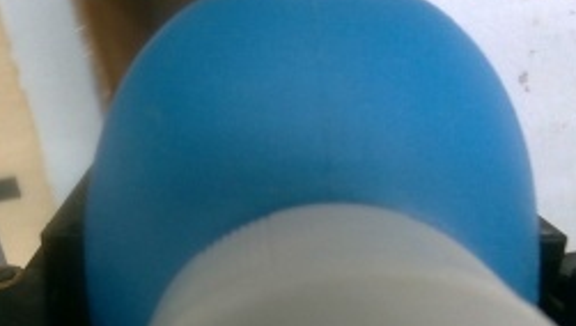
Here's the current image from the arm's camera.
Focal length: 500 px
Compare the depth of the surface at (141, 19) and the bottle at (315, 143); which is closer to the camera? the bottle at (315, 143)
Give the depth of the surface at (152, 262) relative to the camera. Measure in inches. 3.1 inches
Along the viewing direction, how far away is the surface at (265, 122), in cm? 7.7 centimeters
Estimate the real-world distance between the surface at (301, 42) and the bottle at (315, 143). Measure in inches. 0.7 inches
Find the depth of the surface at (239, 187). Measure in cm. 7.6 centimeters
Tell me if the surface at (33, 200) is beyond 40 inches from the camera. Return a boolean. false
